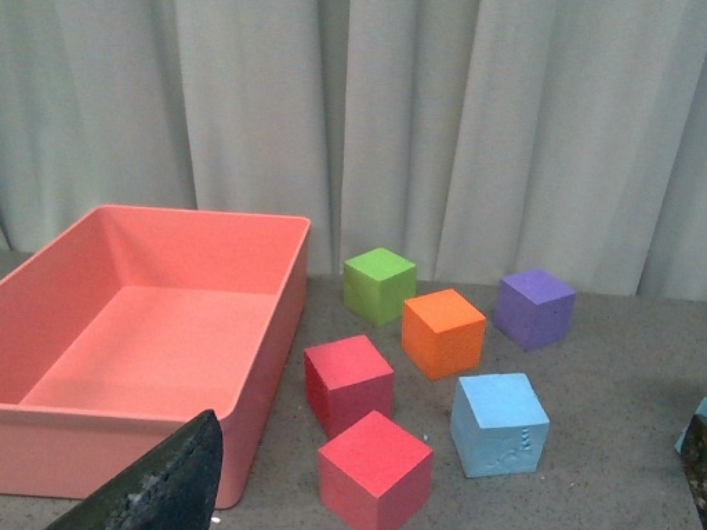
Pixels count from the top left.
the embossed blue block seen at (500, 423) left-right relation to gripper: right
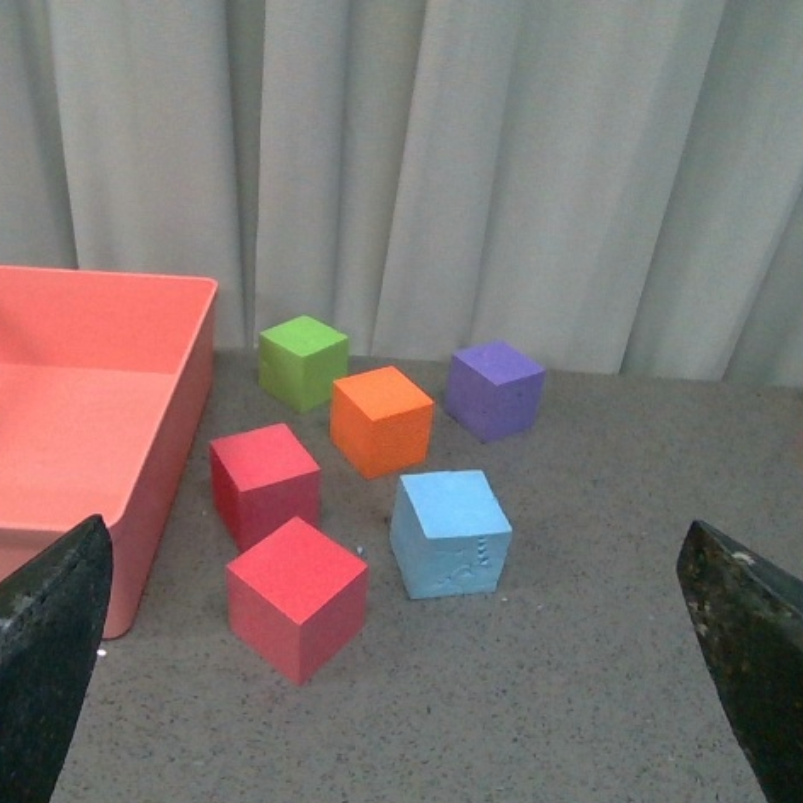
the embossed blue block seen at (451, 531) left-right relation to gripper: right
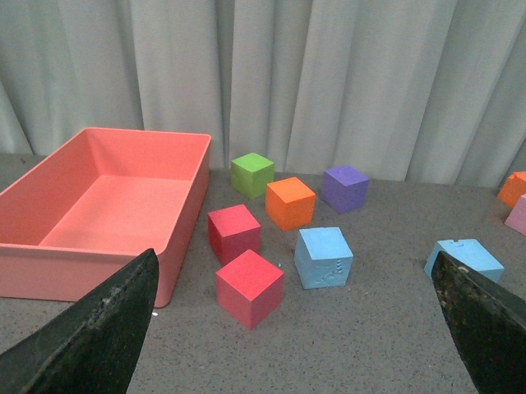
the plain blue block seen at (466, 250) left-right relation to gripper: right
